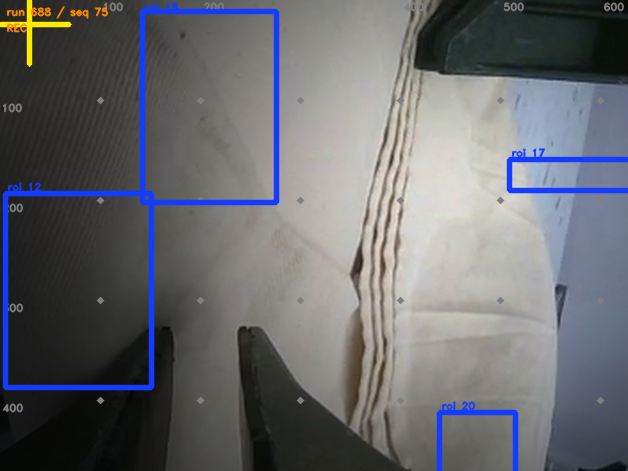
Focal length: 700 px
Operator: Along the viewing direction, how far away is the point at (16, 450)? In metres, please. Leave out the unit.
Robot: 0.080
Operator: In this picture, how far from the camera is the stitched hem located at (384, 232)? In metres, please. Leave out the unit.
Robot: 0.252
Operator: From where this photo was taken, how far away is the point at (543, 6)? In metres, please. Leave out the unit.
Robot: 0.249
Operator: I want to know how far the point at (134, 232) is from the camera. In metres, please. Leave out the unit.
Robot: 0.130
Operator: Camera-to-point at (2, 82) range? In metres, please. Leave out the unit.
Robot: 0.098
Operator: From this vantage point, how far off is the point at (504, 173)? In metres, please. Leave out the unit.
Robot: 0.330
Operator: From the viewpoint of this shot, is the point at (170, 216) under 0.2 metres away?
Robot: yes
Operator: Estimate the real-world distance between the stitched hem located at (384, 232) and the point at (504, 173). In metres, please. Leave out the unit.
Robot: 0.104
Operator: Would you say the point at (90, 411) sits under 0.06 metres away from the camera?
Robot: no
